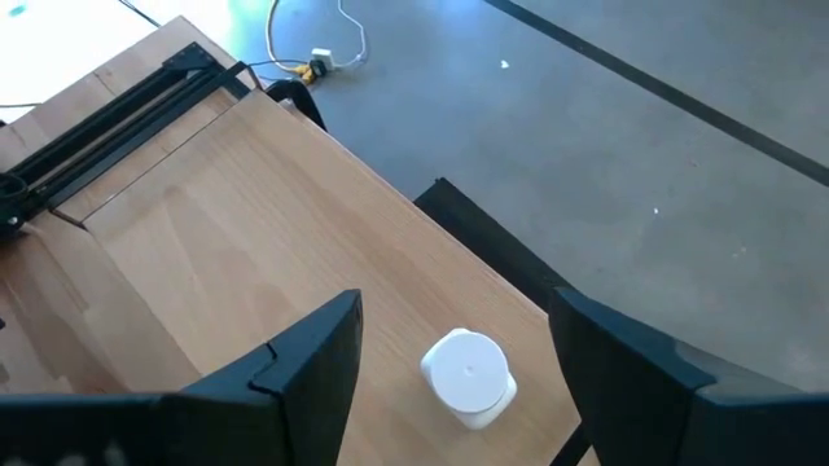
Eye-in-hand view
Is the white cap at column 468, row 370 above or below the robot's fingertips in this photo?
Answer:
The white cap at column 468, row 370 appears below the robot's fingertips in the photo.
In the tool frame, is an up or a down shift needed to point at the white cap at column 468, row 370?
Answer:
For pointing at the white cap at column 468, row 370, the required vertical shift in the gripper frame is down.
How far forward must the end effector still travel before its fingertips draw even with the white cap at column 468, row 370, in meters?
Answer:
Measured along the approach axis, the fingertips are short of the white cap at column 468, row 370 by 0.075 meters.
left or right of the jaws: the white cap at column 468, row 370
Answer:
To center on the white cap at column 468, row 370, the arm must translate right.
